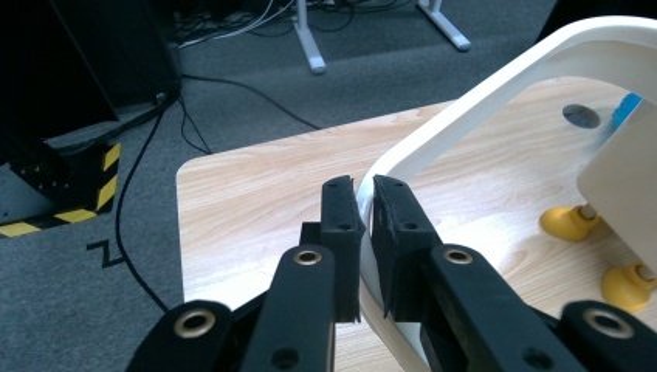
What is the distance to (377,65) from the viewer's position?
62.51 inches

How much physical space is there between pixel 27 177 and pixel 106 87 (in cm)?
41.1

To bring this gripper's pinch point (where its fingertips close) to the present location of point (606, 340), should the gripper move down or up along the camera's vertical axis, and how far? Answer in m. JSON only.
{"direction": "down", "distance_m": 0.016}

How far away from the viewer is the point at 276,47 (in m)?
1.672

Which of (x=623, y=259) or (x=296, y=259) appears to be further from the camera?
(x=623, y=259)

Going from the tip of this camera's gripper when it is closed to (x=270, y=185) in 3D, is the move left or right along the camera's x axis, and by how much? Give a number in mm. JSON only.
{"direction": "left", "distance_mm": 80}

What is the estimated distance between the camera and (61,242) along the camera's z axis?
1.023 metres

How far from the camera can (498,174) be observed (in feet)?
1.344

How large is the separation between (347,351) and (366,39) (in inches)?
66.73

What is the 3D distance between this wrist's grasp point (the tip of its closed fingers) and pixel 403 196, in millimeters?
22

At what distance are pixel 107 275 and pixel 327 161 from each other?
0.885 meters

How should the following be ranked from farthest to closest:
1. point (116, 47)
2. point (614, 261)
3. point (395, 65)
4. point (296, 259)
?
point (395, 65) > point (116, 47) > point (614, 261) > point (296, 259)

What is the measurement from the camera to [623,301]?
1.020 feet

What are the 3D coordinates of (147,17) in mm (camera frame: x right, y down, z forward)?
(-615, -574, 1131)

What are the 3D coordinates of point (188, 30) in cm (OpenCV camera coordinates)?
(-74.2, -82.4, 175.7)

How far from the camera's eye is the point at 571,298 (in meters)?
0.323

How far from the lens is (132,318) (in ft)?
2.931

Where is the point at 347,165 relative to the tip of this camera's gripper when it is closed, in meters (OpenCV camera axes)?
(0.013, -0.035, 0.304)

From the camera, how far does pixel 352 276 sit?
0.082 meters

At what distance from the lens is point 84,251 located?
1005 mm

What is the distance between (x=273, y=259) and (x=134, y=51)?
1197 millimetres

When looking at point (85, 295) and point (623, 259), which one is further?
point (85, 295)

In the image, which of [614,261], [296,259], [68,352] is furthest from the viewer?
[68,352]

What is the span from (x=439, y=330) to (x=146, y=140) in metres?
1.428

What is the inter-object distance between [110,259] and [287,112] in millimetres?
813

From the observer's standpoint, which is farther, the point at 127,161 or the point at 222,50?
the point at 222,50

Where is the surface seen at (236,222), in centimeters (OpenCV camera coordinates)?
(-10.3, 3.9, 37.1)
